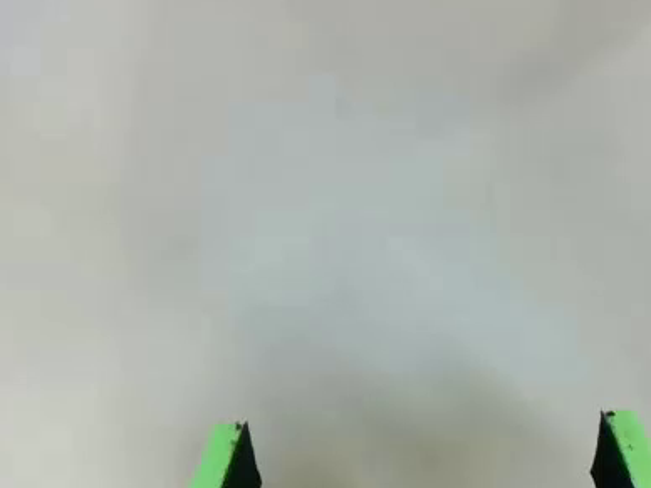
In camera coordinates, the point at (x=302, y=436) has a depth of 24 cm.
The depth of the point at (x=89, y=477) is 24 cm.
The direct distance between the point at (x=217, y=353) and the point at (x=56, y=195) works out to 10 cm.
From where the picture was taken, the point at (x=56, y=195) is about 26 cm away.
